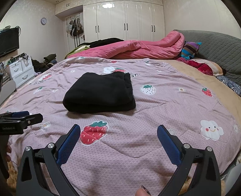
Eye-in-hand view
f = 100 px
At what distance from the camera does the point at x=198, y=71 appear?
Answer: 0.65 m
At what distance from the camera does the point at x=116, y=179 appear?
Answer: 0.10 m
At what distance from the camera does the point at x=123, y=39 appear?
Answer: 2.33 m
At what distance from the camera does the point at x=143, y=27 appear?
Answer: 2.11 m
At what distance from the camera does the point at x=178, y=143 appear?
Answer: 0.07 m
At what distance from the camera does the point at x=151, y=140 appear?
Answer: 0.15 m
